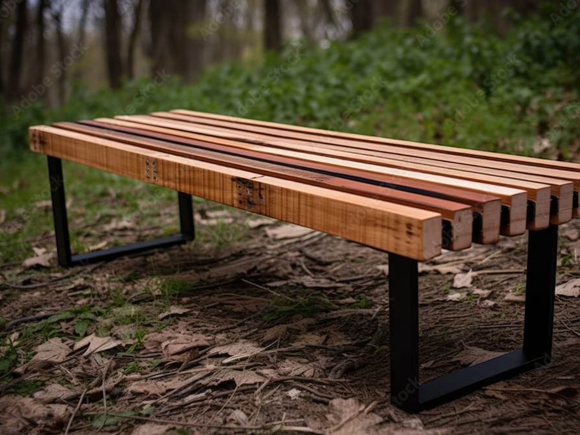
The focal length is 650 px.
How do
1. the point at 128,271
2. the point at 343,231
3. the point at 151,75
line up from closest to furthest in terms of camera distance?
1. the point at 343,231
2. the point at 128,271
3. the point at 151,75

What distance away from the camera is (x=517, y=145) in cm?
448

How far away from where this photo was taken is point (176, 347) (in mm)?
2467

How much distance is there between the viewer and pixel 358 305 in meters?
2.83

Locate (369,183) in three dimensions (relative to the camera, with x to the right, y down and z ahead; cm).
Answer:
(24, -10, 197)

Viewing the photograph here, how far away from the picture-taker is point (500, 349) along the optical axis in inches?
92.1

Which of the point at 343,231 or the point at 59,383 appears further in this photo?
the point at 59,383

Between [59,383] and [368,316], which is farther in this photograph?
[368,316]

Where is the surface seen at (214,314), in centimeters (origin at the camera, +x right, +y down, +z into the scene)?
(-33, 43, 283)

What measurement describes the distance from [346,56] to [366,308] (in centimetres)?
534

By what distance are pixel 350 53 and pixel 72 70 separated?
22.9 meters

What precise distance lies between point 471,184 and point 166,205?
341 centimetres

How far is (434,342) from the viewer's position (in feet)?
7.96

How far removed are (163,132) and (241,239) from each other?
1055 mm

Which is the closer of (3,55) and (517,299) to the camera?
(517,299)

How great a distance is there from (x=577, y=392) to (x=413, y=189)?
83 cm

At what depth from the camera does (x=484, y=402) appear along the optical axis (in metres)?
2.00

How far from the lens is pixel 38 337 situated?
8.82 ft

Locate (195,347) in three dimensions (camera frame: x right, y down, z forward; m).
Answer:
(-0.36, 0.50, 2.46)

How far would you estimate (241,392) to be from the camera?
2147 millimetres

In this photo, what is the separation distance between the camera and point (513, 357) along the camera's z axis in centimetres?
221

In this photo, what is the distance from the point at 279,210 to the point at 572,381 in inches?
43.1

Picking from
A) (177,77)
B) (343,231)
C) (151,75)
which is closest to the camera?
(343,231)
